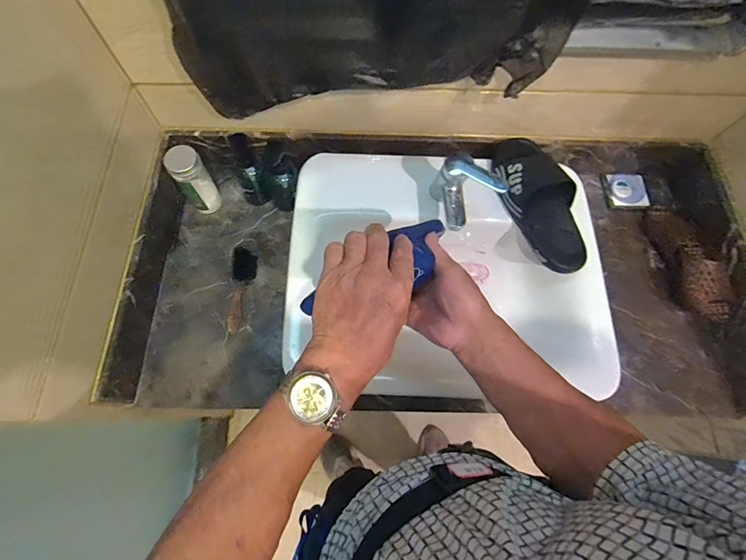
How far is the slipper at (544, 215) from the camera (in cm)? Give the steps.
Edges: (502, 141), (584, 265)
True size parallel to the image plane ≈ 26.8 cm
Size in pixels = √((584 − 502)² + (265 − 141)²) = 149 px
Focal length ≈ 390 px
Depth = focal length × true size / size in pixels = 390 × 26.8 / 149 = 70.1 cm
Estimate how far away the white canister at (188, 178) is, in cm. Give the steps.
Edges: (170, 147), (218, 210)
True size parallel to the image plane ≈ 15.1 cm
Size in pixels = √((218 − 170)² + (210 − 147)²) = 79 px
Depth = focal length × true size / size in pixels = 390 × 15.1 / 79 = 74.5 cm
